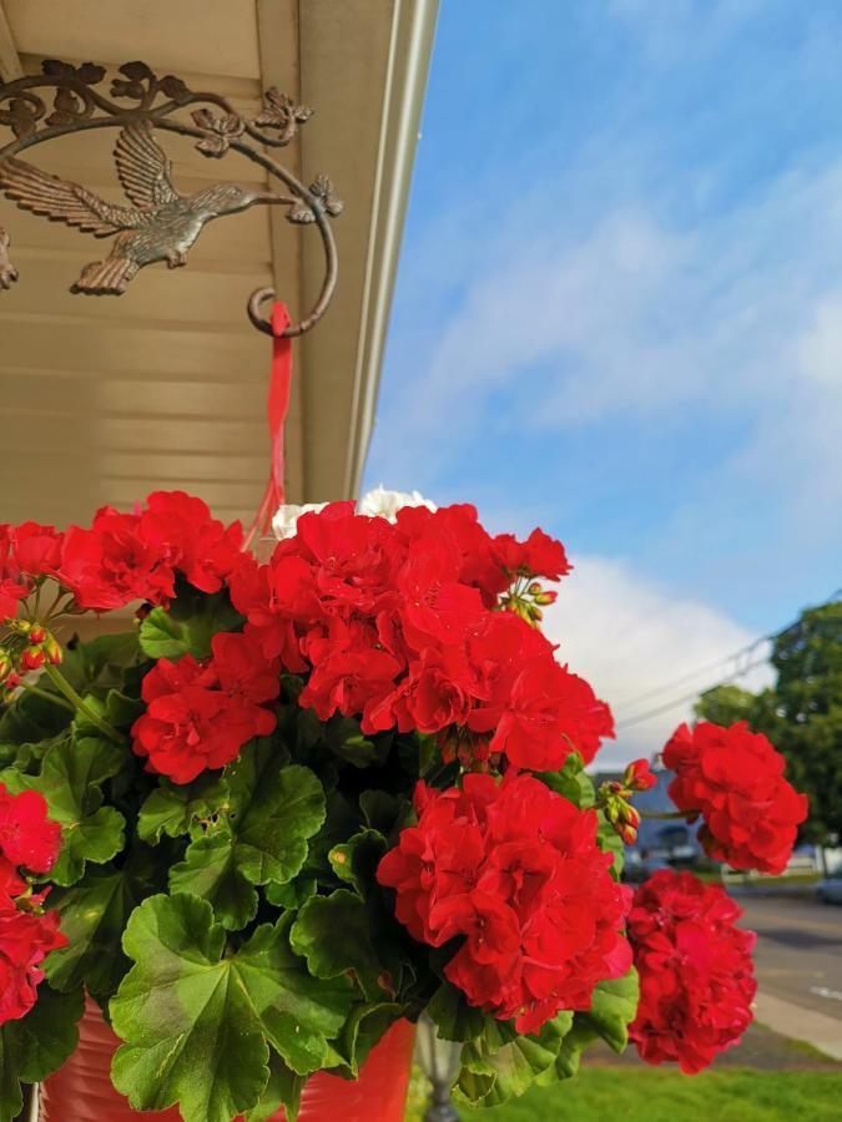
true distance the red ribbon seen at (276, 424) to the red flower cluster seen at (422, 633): 31.0 cm.
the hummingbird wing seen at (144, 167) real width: 3.2 cm.
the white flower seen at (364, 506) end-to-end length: 9.8 cm.
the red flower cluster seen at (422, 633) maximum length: 18.8 cm.
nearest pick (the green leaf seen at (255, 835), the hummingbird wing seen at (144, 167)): The green leaf.
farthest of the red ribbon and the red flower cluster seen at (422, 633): The red ribbon.
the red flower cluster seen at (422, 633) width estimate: 11.6 cm.
